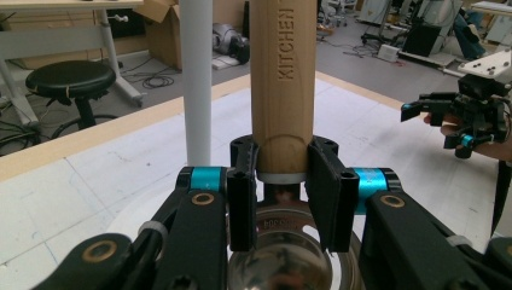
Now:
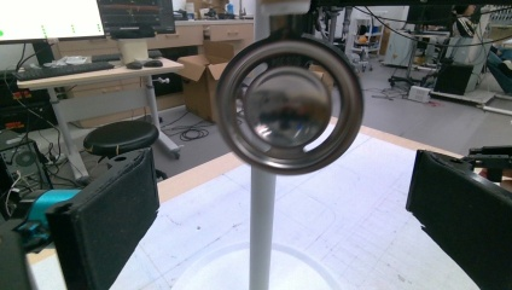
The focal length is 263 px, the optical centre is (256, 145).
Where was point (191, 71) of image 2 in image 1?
[153, 11]
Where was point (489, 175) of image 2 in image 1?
[432, 120]
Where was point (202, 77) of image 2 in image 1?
[166, 19]
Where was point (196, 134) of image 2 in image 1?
[160, 82]
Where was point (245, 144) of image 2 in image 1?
moved
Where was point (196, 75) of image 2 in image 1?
[159, 16]
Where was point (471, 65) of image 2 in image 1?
[439, 27]
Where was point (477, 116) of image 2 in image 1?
[437, 78]
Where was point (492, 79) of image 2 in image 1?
[455, 42]
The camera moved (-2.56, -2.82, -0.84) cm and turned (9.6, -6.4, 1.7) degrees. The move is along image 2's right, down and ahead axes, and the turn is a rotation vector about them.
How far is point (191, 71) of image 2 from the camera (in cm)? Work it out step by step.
Match in image 1: (153, 11)
Lens distortion: small
Without the rotation = (153, 11) rotated by (-9.6, 6.4, -1.7) degrees = (188, 69)
Shift in x = 188 − 191 = -3 px, too small to triangulate
Depth by eye ≈ 226.5 cm
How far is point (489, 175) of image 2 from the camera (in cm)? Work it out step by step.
Match in image 1: (432, 120)
Lens distortion: small
Without the rotation = (432, 120) rotated by (-9.6, 6.4, -1.7) degrees = (477, 158)
Shift in y = 158 − 175 = -17 px
Pixels from centre = 158 − 145 = 13 px
Depth = (focal length × move down − pixels from centre × move ahead) ÷ shift = (263 × (-2.82) − 13 × (-0.84)) ÷ (-17) = (-741.66 − (-10.92)) ÷ (-17) = -730.74 ÷ (-17) = 43.0 cm
